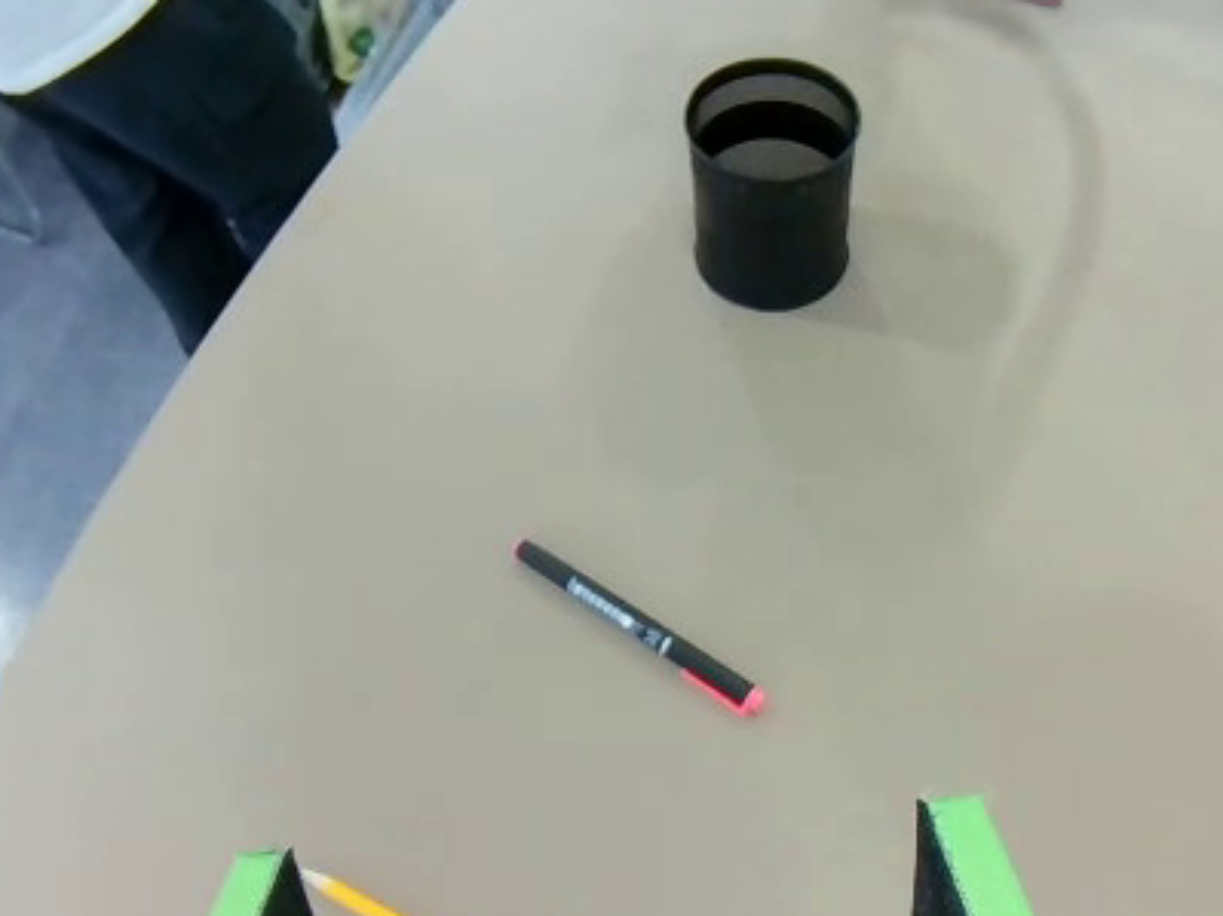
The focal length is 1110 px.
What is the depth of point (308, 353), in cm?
58.8
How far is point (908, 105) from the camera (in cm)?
61.3
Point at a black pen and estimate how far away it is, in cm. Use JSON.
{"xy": [703, 672], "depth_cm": 47.8}
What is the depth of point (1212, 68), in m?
0.605
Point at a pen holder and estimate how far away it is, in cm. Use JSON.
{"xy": [770, 124], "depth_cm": 52.8}
